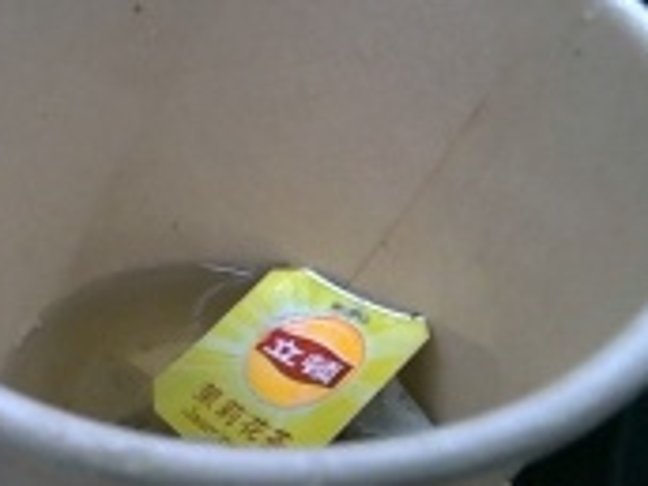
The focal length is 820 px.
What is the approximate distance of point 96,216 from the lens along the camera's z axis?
122 millimetres

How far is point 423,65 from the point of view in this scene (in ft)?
0.320

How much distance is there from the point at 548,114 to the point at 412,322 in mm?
43

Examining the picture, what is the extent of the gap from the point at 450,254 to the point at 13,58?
0.188 feet

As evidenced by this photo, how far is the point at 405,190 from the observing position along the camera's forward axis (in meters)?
0.112

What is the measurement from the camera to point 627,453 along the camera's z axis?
79mm

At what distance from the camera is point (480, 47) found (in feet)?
0.304

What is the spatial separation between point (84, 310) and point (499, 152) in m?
0.070

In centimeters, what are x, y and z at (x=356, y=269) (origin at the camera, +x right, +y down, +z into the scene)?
(0.4, 0.4, 13.1)

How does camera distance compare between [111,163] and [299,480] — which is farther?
[111,163]

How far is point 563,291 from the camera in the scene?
0.086 meters

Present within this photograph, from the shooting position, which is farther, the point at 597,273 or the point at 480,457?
the point at 597,273

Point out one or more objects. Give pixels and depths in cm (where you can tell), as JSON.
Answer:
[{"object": "cup", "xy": [250, 137], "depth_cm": 12.0}, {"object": "yellow tag", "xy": [295, 359]}]

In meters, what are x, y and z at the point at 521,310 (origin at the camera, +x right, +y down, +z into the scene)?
(0.020, 0.007, 0.092)

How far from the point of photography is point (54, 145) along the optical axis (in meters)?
0.102

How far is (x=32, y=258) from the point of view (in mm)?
111

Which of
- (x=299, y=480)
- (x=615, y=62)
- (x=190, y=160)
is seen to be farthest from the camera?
(x=190, y=160)
